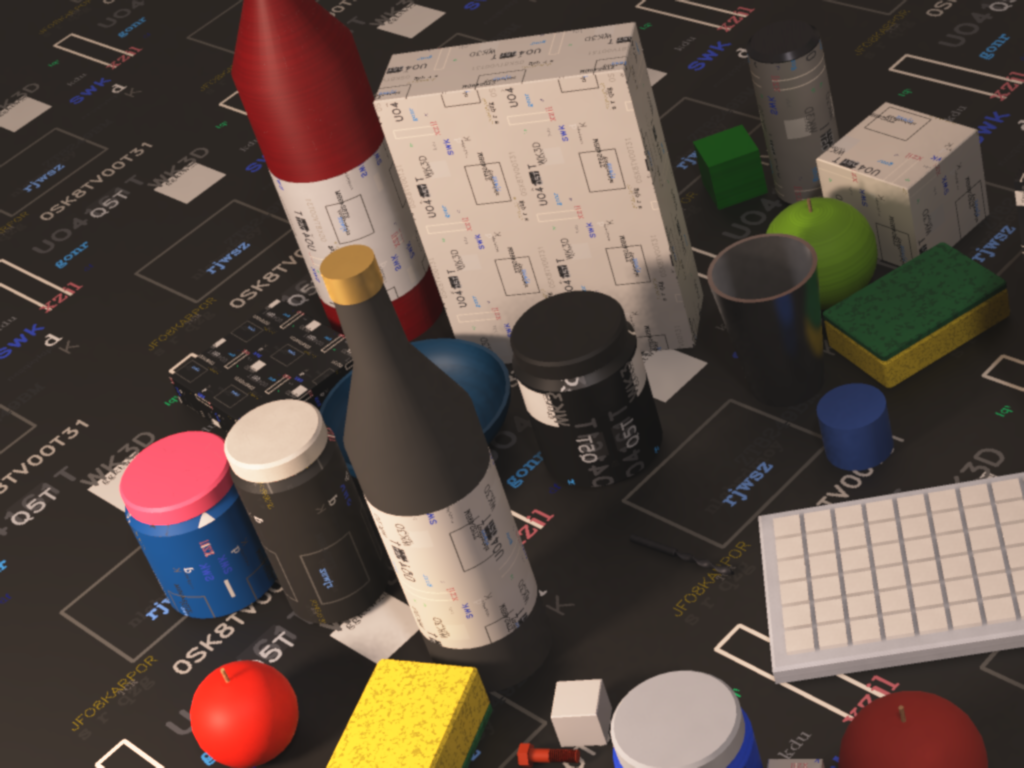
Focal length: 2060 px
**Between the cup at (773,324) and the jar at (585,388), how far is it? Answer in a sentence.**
It's about 0.4 feet.

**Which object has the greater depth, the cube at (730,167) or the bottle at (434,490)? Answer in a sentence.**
That's the cube.

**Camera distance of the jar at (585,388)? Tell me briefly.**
Maybe 4.2 feet.

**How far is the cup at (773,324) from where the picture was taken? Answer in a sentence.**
I'd estimate 4.3 feet.

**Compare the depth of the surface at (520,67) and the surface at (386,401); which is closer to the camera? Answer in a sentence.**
The nearer one is the surface at (386,401).

